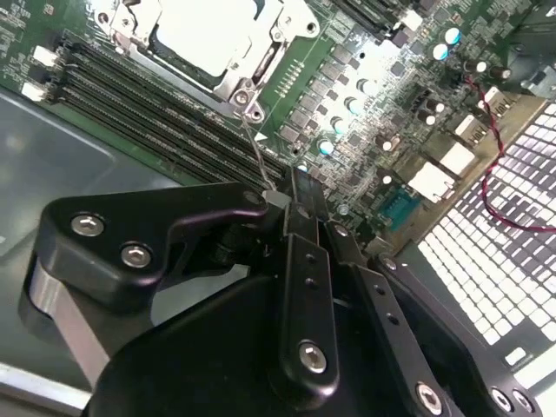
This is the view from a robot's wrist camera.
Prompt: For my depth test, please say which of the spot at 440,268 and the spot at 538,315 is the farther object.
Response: The spot at 440,268

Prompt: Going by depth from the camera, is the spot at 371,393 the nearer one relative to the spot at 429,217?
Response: Yes

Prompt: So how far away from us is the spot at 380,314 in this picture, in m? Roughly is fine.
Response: Roughly 0.08 m

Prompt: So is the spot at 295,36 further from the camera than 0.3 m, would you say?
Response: No

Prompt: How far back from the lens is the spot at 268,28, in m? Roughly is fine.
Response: Roughly 0.18 m

